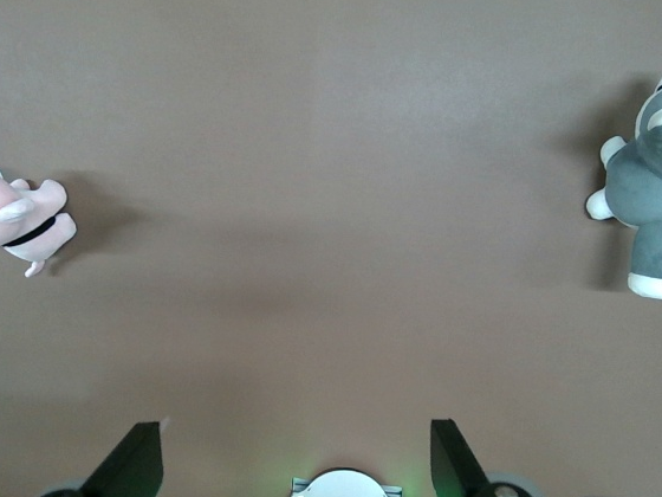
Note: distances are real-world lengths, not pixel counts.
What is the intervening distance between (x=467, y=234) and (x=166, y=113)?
1.529 feet

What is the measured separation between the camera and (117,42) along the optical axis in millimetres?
635

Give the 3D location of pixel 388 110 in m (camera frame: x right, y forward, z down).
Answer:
(0.079, 0.636, -0.190)

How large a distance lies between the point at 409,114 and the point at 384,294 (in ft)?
0.856

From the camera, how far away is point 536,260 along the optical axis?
668 millimetres

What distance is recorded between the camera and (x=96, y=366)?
74.2 cm

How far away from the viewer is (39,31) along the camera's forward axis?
0.637 metres

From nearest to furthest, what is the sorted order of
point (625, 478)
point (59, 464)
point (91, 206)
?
point (91, 206)
point (625, 478)
point (59, 464)

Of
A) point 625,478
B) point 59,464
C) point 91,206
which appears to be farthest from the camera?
point 59,464

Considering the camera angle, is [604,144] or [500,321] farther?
[500,321]

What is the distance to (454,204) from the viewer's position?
0.658m

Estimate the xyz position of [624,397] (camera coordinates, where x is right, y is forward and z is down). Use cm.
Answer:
(45.8, 70.4, 23.1)

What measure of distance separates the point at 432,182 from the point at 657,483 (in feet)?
2.027

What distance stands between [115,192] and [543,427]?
29.92 inches

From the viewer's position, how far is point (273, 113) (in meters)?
0.645

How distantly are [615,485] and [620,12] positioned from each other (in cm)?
71.3

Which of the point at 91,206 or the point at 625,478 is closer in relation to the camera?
the point at 91,206

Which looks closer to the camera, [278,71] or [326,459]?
[278,71]

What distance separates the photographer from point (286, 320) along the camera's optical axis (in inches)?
27.84

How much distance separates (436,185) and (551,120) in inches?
6.88

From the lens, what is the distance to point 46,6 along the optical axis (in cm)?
62.9

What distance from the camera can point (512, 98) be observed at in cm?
62.4

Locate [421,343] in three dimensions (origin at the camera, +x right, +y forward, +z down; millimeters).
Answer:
(140, 704, 147)
